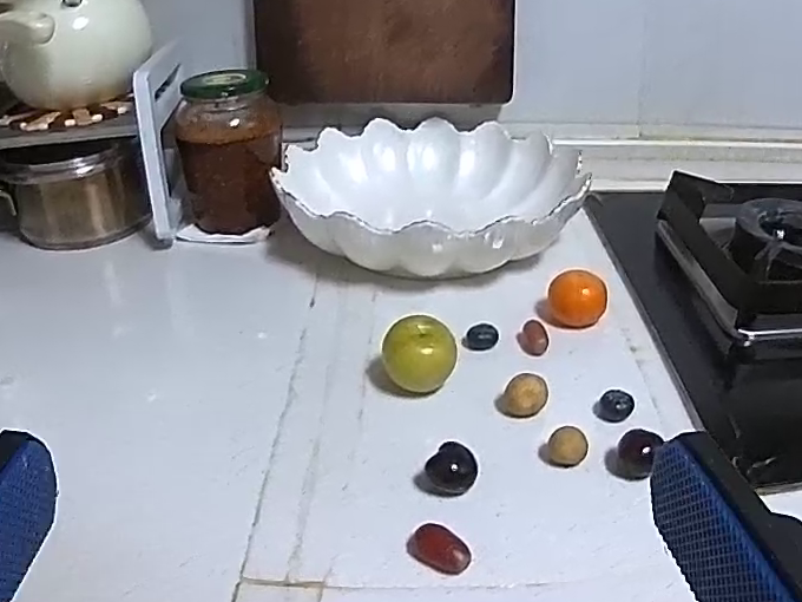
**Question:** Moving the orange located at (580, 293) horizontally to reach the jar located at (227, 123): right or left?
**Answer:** Left.

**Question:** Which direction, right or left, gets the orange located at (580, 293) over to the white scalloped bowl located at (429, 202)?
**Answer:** Left.

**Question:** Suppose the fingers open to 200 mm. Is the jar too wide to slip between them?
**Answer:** No.

